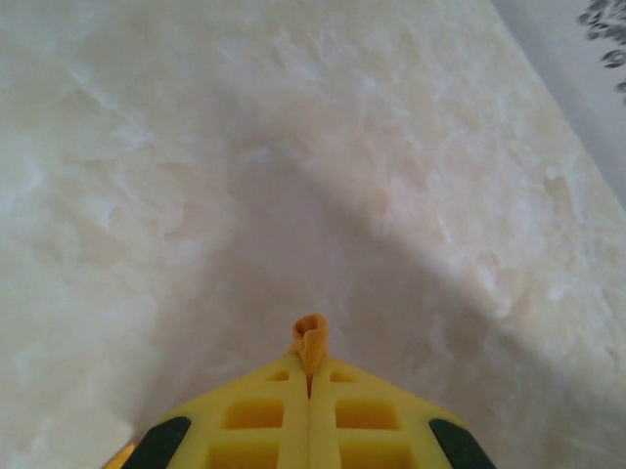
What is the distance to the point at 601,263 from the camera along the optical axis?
0.322 metres

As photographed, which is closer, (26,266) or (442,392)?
(26,266)

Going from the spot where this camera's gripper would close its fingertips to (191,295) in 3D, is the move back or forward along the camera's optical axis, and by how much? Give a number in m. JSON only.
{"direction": "forward", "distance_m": 0.086}

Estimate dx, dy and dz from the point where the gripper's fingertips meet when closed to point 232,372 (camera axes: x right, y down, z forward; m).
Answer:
(-0.037, 0.032, 0.093)

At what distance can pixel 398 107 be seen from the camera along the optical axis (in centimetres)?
23.6

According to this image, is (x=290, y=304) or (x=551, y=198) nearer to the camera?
(x=290, y=304)

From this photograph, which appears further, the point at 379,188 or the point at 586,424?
the point at 586,424

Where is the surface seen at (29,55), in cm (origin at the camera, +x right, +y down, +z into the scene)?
(-11.4, -7.5, 15.6)

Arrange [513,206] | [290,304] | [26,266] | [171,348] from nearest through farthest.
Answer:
[26,266] < [171,348] < [290,304] < [513,206]

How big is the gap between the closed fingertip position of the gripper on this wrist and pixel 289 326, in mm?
108

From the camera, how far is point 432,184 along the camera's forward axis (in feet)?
0.804

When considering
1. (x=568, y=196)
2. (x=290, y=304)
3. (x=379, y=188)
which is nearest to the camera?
(x=290, y=304)

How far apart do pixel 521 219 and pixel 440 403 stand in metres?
0.145

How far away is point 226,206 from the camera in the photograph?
0.189 m

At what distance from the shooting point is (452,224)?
0.824 ft

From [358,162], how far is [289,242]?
0.209 feet

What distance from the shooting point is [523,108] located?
0.286m

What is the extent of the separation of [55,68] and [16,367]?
123mm

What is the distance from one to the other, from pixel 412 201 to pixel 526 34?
6.57 inches

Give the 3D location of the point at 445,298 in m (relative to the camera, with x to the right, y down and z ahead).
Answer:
(0.089, 0.039, 0.247)

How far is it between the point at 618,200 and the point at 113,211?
39.9cm

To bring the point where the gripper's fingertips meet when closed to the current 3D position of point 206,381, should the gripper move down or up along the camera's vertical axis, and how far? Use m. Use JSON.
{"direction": "down", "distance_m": 0.034}

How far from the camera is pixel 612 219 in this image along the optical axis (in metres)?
0.331

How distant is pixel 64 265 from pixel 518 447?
1.016 feet

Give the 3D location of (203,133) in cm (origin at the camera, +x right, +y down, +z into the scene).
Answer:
(-4.9, -5.0, 18.5)

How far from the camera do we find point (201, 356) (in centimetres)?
18.1

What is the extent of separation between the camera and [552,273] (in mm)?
294
